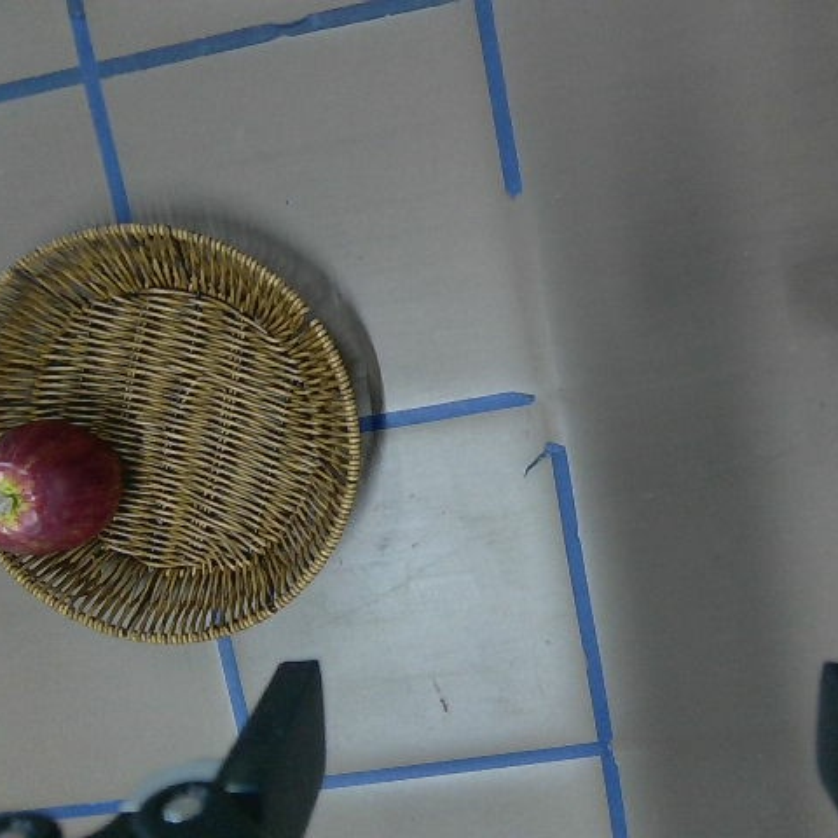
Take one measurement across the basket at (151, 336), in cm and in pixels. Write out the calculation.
True size ≈ 24.6 cm
Edges: (154, 226), (154, 641)
Apparent size = 641 - 226 = 415 px
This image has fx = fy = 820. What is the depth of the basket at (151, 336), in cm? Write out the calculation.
Distance = focal length * true size / apparent size = 820 * 24.6 / 415 = 48.6 cm
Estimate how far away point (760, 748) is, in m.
0.52
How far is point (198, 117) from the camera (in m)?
0.47
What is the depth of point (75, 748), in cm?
54.9
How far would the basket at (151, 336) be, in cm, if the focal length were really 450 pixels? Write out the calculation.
Distance = focal length * true size / apparent size = 450 * 24.6 / 415 = 26.7 cm
